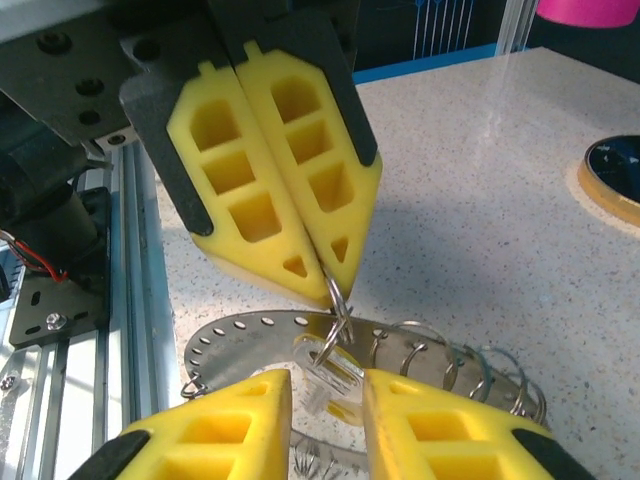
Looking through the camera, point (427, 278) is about 0.331 m away.
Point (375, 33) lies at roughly 0.669 m from the camera.
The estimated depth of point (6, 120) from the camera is 0.267 m.
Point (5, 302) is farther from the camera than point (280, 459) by 0.262 m.
